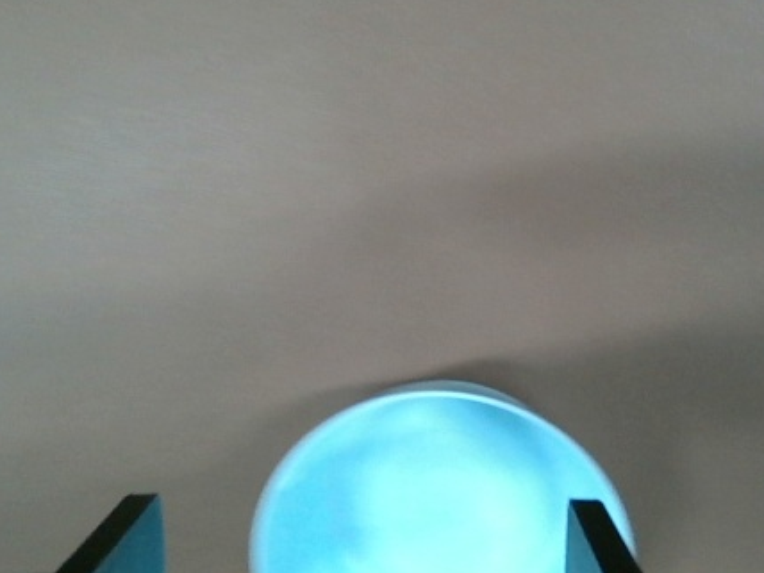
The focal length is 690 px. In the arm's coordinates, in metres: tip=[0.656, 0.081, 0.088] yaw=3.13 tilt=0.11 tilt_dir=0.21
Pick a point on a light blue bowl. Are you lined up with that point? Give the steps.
Light blue bowl: pixel (409, 536)
Going straight down, the gripper lands at: (410, 393)
Offset right in the image: about -0.001 m
Offset up in the image: about -0.058 m
Image right, in the arm's axes = (cos(yaw), sin(yaw)) = (cos(3.13), sin(3.13)) = (-1.000, 0.012)
Image up, in the arm's axes = (-sin(yaw), cos(yaw)) = (-0.012, -1.000)
Move = offset right * image right + offset up * image up = -0.001 * (-1.000, 0.012) + (-0.058) * (-0.012, -1.000) = (0.002, 0.058) m
Goal = tip + move = (0.656, 0.081) + (0.002, 0.058) = (0.658, 0.139) m
Distance to move = sqrt(0.002^2 + 0.058^2) = 0.058 m
Lined up (within 0.02 m)? 0.058 >= 0.02, so no
